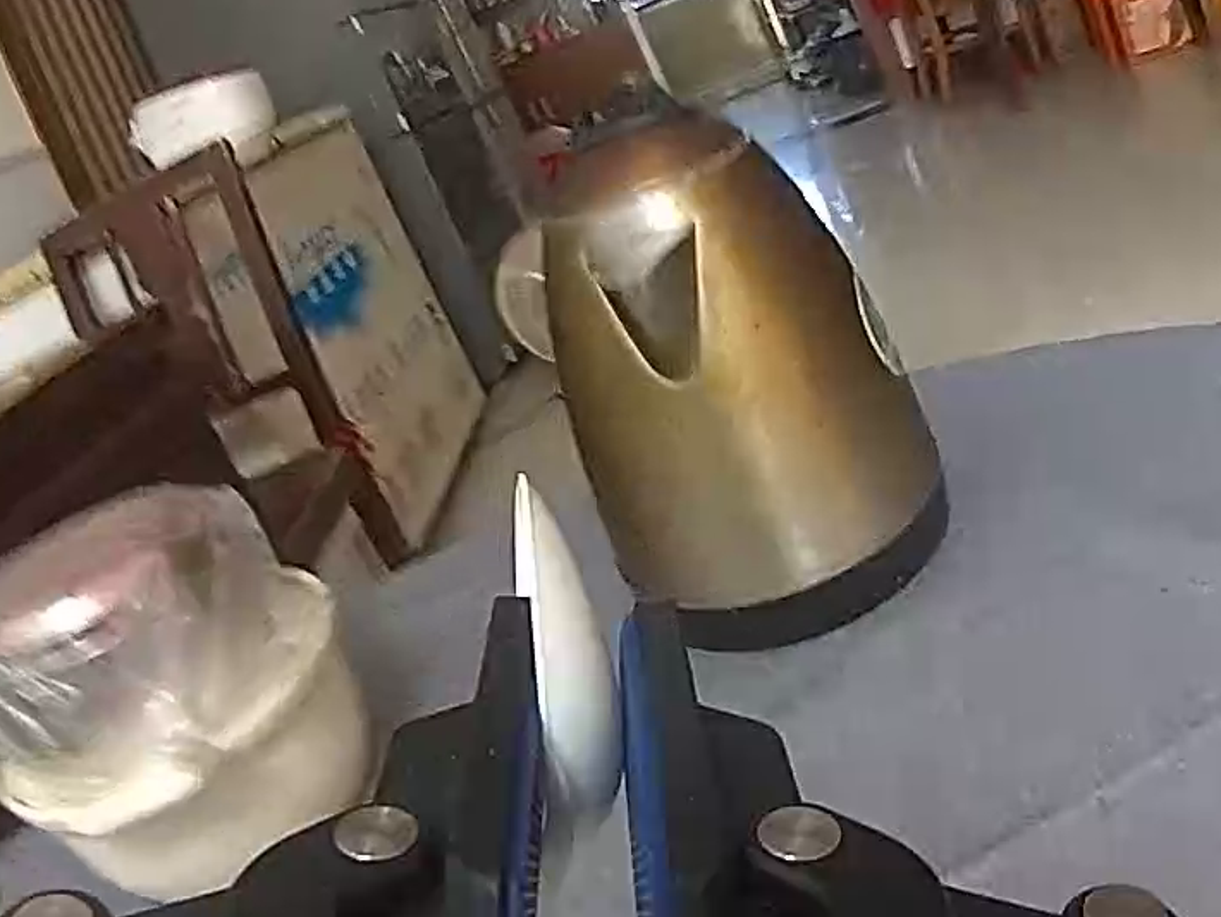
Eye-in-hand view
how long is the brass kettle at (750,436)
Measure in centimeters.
22.2 centimeters
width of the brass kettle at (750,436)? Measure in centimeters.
13.5 centimeters
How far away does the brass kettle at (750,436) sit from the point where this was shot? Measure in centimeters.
40.6 centimeters
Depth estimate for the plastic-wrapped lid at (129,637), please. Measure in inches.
14.6 inches
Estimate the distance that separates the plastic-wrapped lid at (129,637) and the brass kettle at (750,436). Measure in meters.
0.253 meters
